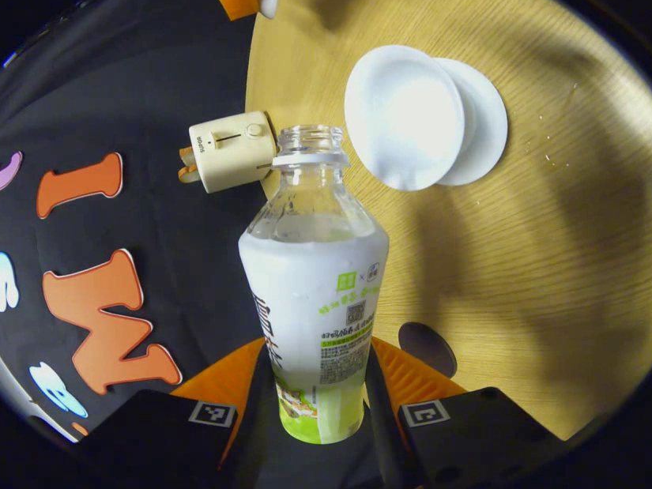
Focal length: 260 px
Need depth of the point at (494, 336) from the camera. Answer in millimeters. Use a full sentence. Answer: In this image, the depth of the point at (494, 336) is roughly 172 mm.
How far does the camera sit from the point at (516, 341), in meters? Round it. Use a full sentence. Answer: The point at (516, 341) appears at a camera distance of 0.15 m.
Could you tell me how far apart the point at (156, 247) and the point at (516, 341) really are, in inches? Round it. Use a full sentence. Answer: The segment joining the point at (156, 247) and the point at (516, 341) has a length of 26 in.
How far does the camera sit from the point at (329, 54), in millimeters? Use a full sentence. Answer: The estimated depth of the point at (329, 54) from the camera is 231 mm.
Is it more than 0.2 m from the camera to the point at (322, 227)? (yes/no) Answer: no
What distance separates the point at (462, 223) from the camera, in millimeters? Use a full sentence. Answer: Looking through the camera, the point at (462, 223) is about 184 mm away.
